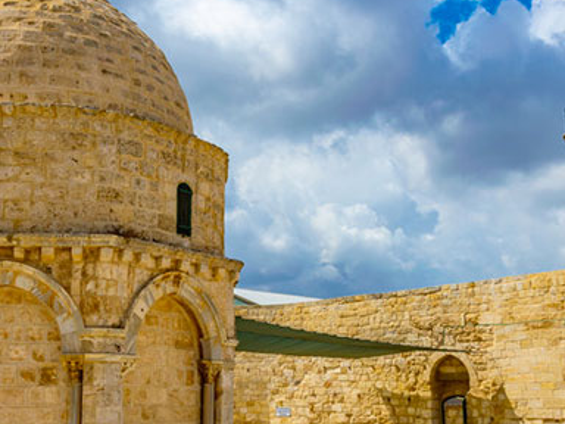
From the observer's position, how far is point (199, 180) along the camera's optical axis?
33.9 ft

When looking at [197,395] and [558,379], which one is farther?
[558,379]

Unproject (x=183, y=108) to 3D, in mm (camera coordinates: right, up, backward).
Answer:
(-1403, 1458, -11061)

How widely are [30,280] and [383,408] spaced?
12.7 m

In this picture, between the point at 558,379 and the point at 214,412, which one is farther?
the point at 558,379

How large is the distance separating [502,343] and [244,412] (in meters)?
7.68

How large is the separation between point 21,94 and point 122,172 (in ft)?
5.11

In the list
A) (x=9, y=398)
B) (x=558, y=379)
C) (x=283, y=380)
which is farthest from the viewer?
(x=283, y=380)

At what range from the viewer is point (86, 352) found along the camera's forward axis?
8333 millimetres

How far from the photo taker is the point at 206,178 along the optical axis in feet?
34.5

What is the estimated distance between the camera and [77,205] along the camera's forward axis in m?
8.92

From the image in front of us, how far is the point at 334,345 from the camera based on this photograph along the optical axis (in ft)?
51.3

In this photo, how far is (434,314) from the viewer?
19.0m

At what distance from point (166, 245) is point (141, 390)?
5.78 feet

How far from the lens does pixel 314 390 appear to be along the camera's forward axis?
812 inches

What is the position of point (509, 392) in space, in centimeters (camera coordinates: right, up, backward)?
(498, -397, -1756)

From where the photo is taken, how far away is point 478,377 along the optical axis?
18.1 meters

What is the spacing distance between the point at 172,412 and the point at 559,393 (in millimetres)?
10349

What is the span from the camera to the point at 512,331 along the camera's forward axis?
699 inches

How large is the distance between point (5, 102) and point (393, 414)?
13211 mm

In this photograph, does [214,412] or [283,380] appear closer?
[214,412]

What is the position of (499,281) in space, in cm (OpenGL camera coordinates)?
(491, -159, -1820)

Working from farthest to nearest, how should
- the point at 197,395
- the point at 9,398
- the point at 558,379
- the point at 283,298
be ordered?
the point at 283,298 → the point at 558,379 → the point at 197,395 → the point at 9,398
